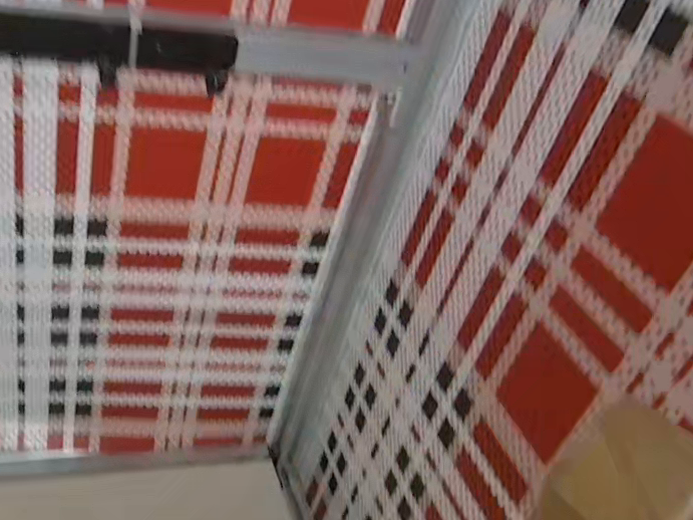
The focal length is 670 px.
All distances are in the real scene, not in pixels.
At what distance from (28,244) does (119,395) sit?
0.221m

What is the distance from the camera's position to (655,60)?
455mm

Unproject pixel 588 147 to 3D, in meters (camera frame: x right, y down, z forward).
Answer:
(0.145, -0.062, 0.491)

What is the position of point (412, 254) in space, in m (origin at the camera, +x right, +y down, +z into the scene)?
(0.054, -0.001, 0.657)

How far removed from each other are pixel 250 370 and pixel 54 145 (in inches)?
13.52

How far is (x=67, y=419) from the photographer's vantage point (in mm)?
732

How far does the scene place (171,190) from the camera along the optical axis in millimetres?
618

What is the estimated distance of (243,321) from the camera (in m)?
0.740

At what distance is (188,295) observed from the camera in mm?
696

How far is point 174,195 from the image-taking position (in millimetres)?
622

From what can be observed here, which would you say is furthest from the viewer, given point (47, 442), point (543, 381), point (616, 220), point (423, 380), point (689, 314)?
point (47, 442)

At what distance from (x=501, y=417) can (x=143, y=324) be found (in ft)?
1.209

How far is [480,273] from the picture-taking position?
0.575m

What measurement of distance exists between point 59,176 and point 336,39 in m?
0.254

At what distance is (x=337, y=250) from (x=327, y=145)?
4.41 inches

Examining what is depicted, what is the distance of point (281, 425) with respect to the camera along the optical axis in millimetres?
839

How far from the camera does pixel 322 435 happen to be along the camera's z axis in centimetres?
80.8

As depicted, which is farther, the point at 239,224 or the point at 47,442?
the point at 47,442

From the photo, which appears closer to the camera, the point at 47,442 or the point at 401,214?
the point at 401,214

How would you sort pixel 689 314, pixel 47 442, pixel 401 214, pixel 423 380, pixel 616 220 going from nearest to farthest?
pixel 689 314 → pixel 616 220 → pixel 423 380 → pixel 401 214 → pixel 47 442

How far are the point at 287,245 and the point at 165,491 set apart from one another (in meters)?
0.290

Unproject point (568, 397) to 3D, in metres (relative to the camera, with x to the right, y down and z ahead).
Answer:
(0.141, 0.088, 0.487)

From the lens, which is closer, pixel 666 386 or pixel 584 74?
pixel 666 386
